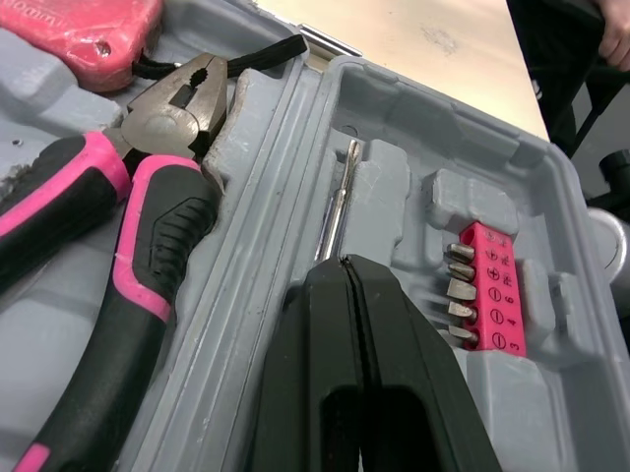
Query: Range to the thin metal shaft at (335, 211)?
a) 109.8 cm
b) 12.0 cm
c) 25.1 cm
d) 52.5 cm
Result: b
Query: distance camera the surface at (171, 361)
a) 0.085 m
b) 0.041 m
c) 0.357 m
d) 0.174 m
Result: a
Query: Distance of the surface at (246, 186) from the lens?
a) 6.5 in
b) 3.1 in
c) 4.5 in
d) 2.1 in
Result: c
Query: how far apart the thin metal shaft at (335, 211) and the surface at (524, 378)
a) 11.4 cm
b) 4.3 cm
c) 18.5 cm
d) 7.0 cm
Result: d
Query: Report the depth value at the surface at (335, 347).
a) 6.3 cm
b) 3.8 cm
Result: a
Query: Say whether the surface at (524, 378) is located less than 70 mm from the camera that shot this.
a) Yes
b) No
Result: b
